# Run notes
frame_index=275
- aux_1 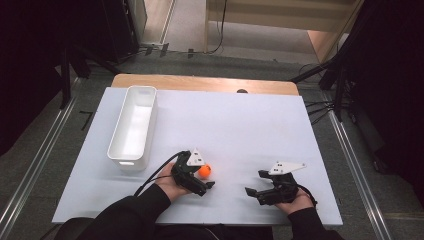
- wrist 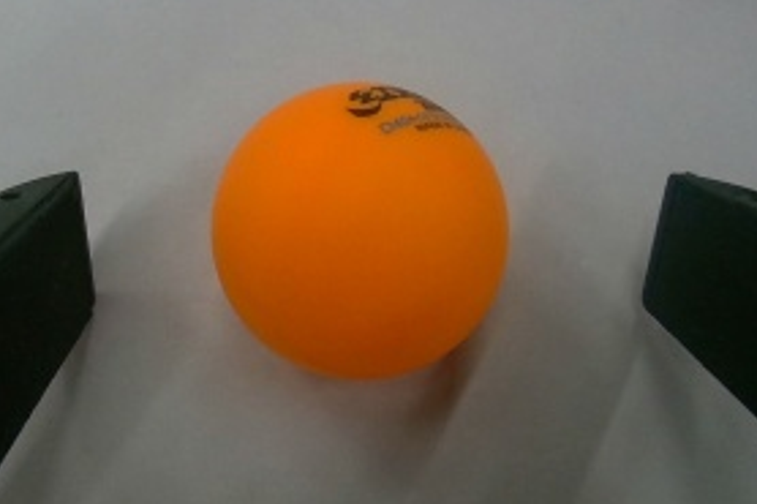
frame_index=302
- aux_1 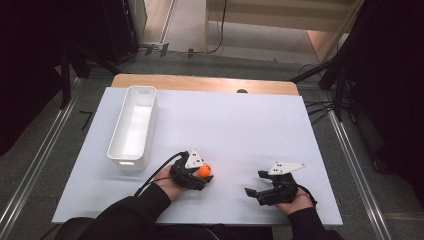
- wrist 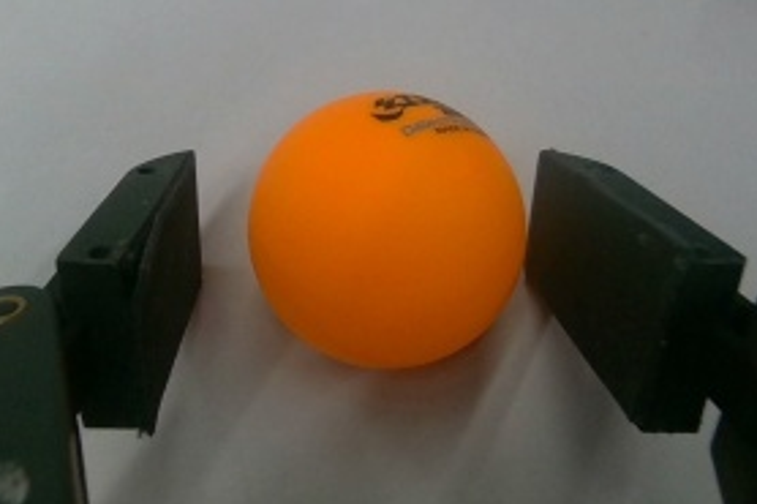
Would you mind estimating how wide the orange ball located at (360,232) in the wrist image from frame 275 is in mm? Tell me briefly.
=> Probably around 37 millimeters.
